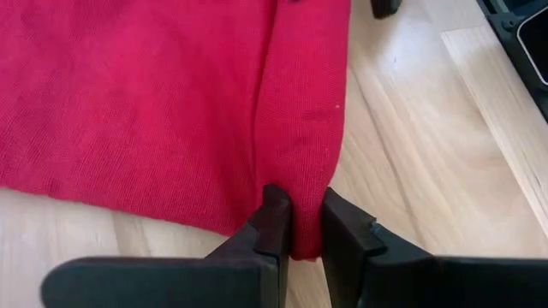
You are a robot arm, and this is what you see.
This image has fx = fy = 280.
I'd like to know the distance between point <23, 65> and point <472, 43>. I need it in centimeters. No need to be exact.
22 cm

I want to know how far point <106, 208> is from the camera. I need it in centimeters. No need to be exact.
10 cm

need distance point <126, 235> to point <482, 220>
I need it in centimeters. No need to be exact.
15 cm

